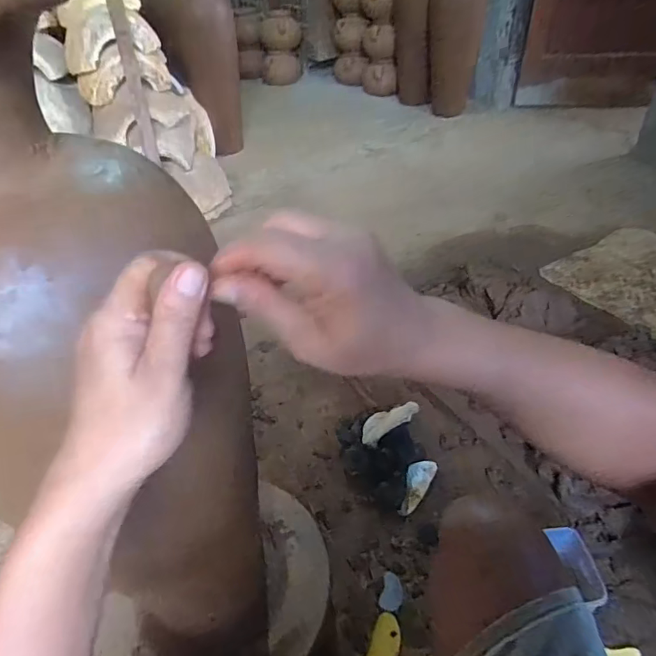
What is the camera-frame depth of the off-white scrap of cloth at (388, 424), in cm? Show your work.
Edge pixels: (362, 442), (416, 402)
Physical span parallel to the image plane: about 15.6 cm
Span in pixels = sqrt((416 - 362)^2 + (442 - 402)^2) = 67 px
Focal length: about 490 px
Distance from the camera = focal length * physical span / span in pixels = 490 * 15.6 / 67 = 114.1 cm
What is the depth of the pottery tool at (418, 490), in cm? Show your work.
Edge pixels: (429, 460), (401, 516)
Physical span parallel to the image plane: about 13.9 cm
Span in pixels = sqrt((429 - 401)^2 + (516 - 460)^2) = 63 px
Distance from the camera = focal length * physical span / span in pixels = 490 * 13.9 / 63 = 108.1 cm
